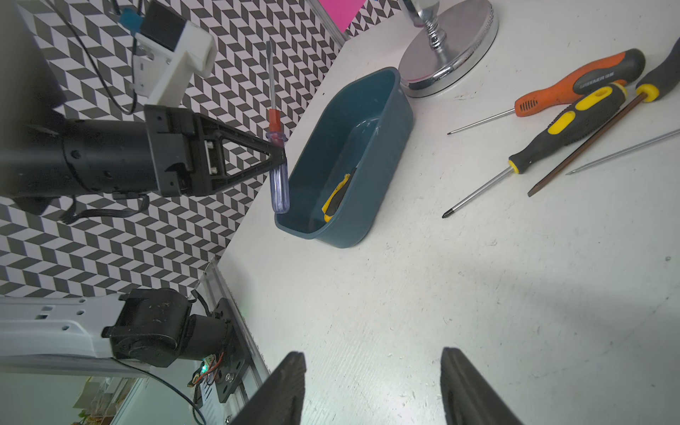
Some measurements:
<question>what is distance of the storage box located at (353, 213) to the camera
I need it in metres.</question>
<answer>0.267 metres</answer>
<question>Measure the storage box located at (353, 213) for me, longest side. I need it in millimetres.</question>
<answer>229 millimetres</answer>
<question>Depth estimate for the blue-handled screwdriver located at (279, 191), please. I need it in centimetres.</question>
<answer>26.6 centimetres</answer>
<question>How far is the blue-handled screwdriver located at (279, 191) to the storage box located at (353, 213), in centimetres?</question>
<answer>8.6 centimetres</answer>
